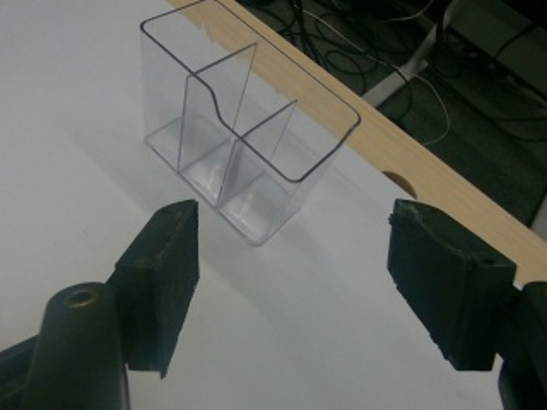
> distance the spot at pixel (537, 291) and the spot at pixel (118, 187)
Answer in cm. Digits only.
25.4
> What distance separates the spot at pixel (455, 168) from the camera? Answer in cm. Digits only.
134.5
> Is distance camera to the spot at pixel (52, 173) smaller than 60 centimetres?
Yes
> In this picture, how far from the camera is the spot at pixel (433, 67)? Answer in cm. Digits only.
164.1
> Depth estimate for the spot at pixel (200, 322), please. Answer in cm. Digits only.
23.2
